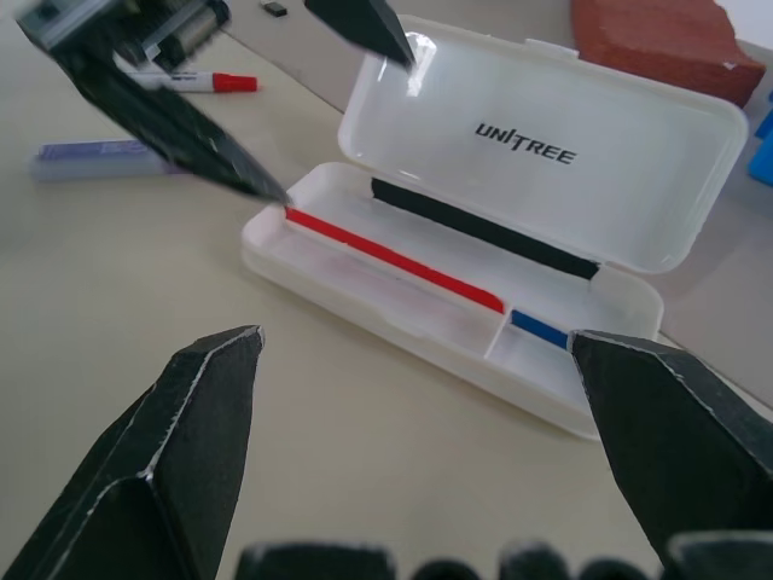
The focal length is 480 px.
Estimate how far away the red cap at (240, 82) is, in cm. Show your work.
Physical size ≈ 3.2 cm
Edges: (213, 82), (257, 82)
Size in pixels = 257 - 213 = 44 px
Distance from the camera = focal length × physical size / size in pixels = 480 × 3.2 / 44 = 34.9 cm
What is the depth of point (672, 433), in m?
0.07
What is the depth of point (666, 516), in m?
0.07
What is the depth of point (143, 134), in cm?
16.2
